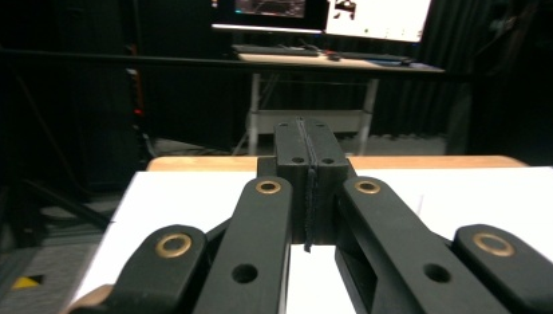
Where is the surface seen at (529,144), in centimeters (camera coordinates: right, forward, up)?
(110.4, 125.0, 5.5)

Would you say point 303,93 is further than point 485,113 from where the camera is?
Yes

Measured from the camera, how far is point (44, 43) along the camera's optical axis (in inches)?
43.10

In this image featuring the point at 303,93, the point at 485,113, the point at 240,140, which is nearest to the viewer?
the point at 485,113

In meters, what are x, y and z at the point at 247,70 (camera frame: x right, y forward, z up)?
(-0.115, 1.132, 0.336)

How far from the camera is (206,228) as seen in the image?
353 mm

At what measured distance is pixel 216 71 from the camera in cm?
111.0

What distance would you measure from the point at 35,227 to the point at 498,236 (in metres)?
1.62

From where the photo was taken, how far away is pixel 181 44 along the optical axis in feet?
6.28

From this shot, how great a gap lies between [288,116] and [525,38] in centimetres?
124.3

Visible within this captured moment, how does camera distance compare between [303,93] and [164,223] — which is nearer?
[164,223]

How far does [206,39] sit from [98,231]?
1.30 metres

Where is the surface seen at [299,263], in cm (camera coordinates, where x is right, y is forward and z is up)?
(2.4, 31.3, -11.5)

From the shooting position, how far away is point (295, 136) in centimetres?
11.0

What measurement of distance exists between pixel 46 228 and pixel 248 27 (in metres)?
1.41

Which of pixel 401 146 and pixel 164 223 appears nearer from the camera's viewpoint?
pixel 164 223

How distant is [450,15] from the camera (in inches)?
93.65

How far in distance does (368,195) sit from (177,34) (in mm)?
2095

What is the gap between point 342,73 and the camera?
1.22 m

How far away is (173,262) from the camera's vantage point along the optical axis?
0.06 m

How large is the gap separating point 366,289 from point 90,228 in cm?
165.3

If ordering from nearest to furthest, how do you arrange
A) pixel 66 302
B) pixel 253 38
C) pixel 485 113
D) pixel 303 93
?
pixel 66 302
pixel 485 113
pixel 253 38
pixel 303 93

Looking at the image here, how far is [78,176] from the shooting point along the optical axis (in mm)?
1330
